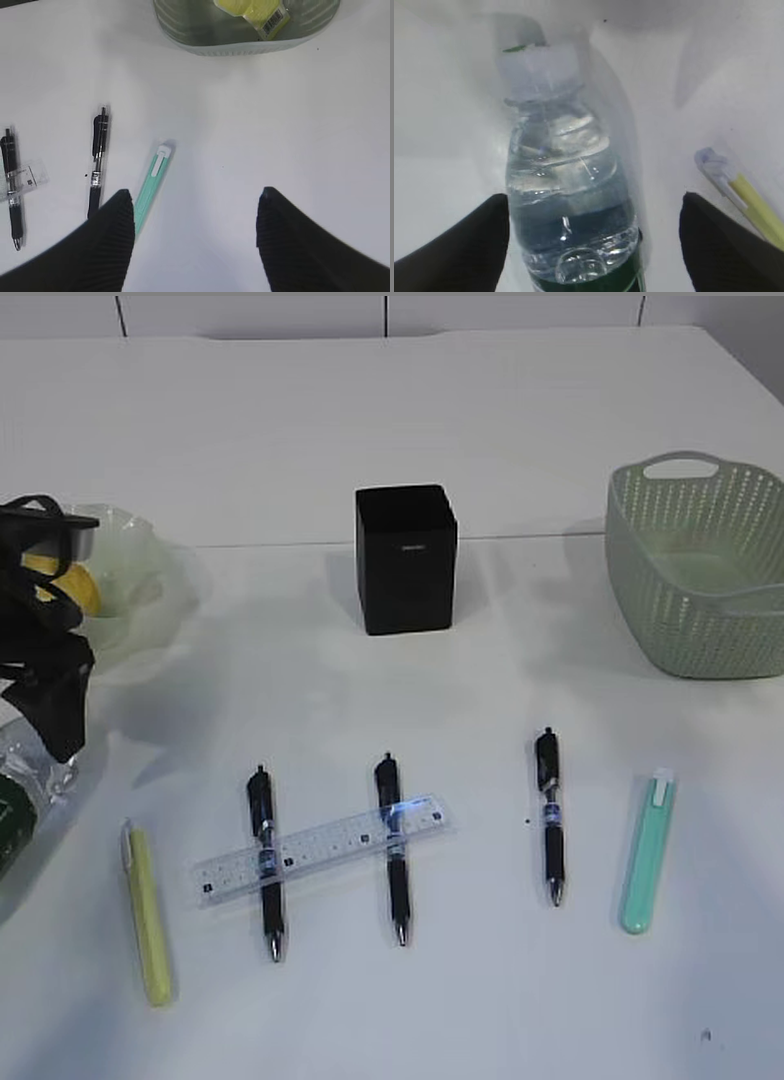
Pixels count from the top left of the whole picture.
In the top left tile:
Q1. In 3D, how far are the fingertips from the waste paper at [256, 12]? Use a full sentence.
A1. Measured from the fingertips, the waste paper at [256, 12] is 23.9 cm away.

